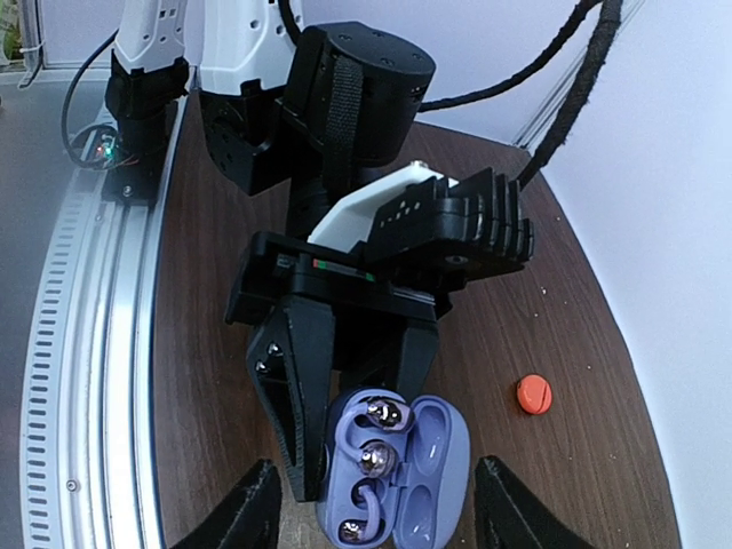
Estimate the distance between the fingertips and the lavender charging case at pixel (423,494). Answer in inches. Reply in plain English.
About 1.6 inches straight-line.
